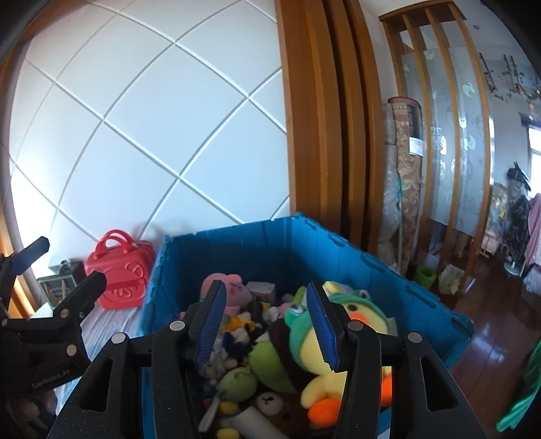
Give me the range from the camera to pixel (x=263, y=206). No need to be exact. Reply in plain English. Maybe 90 cm.
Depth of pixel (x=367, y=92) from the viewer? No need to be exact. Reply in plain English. It's about 73 cm away.
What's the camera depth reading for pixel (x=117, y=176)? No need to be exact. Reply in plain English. Looks like 64 cm.
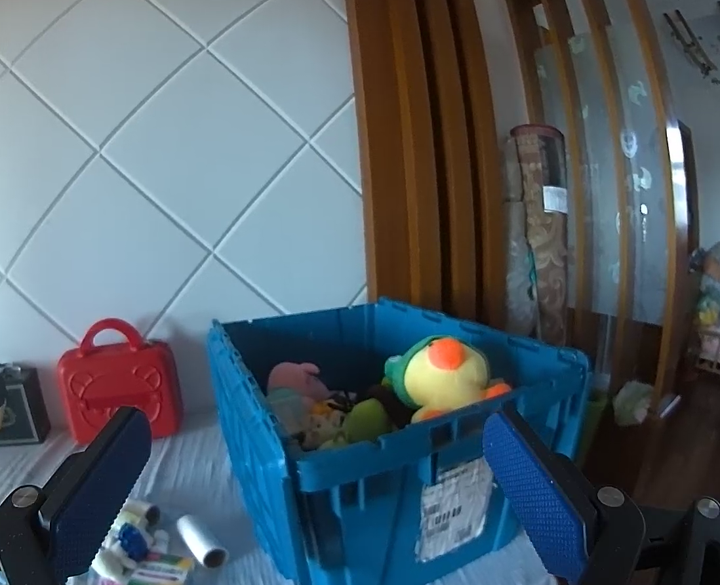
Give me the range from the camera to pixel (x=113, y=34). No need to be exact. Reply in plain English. Maybe 81 cm.
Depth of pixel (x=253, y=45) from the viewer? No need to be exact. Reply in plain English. It's about 100 cm away.
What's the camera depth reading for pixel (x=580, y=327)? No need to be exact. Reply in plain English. Looks like 153 cm.
